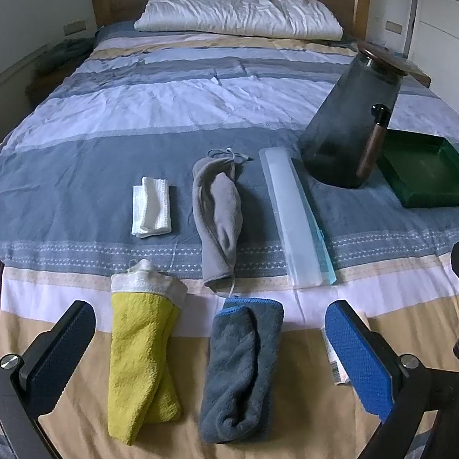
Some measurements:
**Does the white cloth at (151,200) stretch wider than 30mm?**
Yes.

**please estimate depth for the yellow towel at (146,299)
A rough figure will do.**
The yellow towel at (146,299) is at a depth of 275mm.

